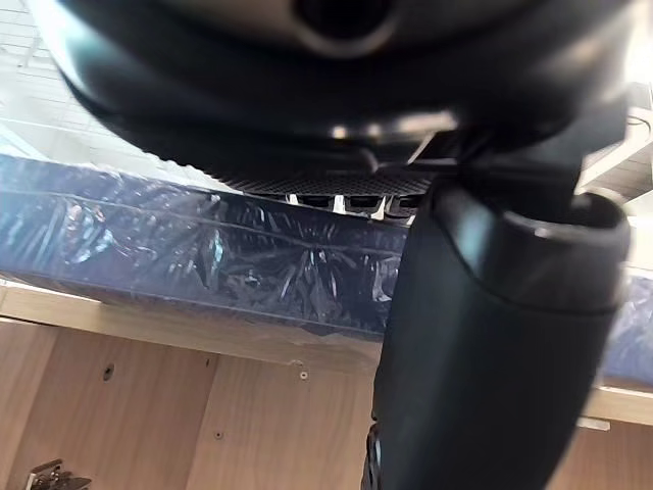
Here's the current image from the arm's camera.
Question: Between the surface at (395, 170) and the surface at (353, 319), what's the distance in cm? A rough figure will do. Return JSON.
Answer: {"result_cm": 5}

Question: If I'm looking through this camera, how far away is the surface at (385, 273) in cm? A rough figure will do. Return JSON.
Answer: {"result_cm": 9}

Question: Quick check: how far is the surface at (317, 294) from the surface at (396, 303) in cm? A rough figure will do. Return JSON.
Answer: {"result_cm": 3}

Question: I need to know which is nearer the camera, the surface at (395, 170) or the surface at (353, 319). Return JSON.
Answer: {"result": "surface at (395, 170)"}

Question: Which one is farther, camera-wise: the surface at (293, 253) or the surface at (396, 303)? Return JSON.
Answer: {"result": "surface at (293, 253)"}

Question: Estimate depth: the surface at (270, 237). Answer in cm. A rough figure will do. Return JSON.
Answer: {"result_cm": 10}

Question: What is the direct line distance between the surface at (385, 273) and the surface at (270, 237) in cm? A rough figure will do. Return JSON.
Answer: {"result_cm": 4}

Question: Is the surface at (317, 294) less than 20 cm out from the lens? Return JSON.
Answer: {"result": true}

